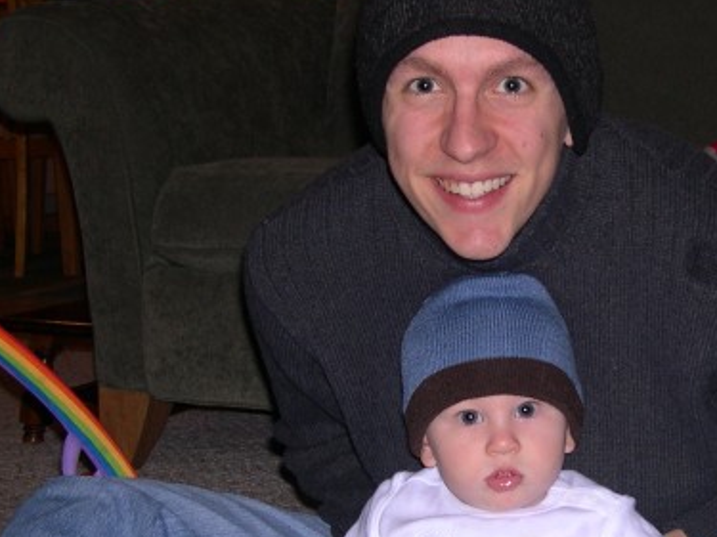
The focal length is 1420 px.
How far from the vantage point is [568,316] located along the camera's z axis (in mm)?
1264

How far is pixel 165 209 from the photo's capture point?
239cm

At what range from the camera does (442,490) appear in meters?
1.23

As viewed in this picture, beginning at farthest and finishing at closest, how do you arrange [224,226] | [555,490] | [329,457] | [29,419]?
[29,419]
[224,226]
[329,457]
[555,490]

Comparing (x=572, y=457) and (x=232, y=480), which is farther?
(x=232, y=480)

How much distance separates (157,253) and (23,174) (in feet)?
9.11

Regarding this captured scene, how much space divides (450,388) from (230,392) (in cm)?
129

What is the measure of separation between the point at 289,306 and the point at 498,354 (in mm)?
273

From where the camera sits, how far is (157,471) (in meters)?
2.65

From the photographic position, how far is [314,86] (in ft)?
9.50

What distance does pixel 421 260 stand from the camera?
1307mm

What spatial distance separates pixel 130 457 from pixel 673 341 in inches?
58.3

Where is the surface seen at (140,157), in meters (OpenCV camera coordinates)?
(-0.36, -0.18, 2.41)

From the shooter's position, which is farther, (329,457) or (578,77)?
(329,457)

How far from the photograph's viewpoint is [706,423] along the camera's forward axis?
4.15 ft

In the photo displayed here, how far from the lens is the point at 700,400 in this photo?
4.11ft

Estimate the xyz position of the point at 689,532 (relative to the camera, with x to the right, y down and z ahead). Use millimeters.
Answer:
(301, 241, 1265)

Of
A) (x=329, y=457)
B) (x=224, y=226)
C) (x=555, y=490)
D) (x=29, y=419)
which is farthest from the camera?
(x=29, y=419)

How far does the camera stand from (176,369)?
2.43 m

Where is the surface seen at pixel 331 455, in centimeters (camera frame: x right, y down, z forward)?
(-3, 19, 145)

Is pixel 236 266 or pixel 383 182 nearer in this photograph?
pixel 383 182

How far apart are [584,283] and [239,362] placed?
47.8 inches

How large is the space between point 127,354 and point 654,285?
142cm
